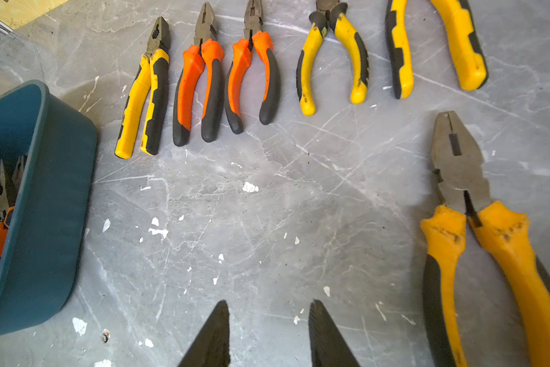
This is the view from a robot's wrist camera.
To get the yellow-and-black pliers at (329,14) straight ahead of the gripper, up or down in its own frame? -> up
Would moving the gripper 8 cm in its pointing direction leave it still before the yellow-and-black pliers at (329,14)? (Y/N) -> Y
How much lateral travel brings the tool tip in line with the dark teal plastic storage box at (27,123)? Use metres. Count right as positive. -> -0.306
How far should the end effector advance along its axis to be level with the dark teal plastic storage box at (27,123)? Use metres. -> 0.230
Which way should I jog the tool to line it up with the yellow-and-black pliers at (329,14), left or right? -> right
